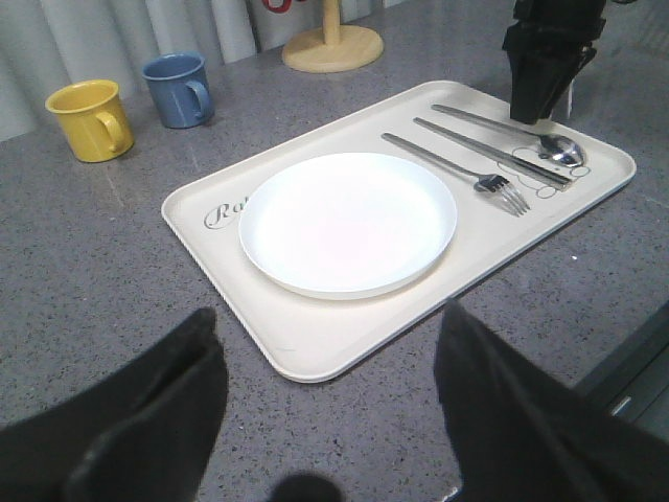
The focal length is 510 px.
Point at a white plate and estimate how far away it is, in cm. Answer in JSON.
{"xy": [342, 225], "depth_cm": 44.9}
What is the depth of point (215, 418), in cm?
10.4
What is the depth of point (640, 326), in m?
0.35
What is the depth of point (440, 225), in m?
0.43
